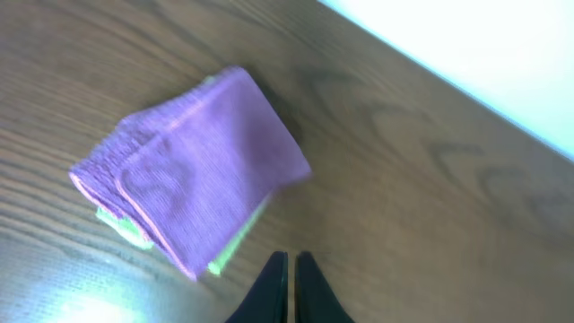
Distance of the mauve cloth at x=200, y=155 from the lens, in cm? 23.9 centimeters.
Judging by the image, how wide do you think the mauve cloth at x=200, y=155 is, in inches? 5.8 inches.
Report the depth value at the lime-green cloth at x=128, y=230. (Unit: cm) 22.8 centimeters.
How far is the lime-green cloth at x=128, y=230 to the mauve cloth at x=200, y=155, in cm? 8.0 centimeters.
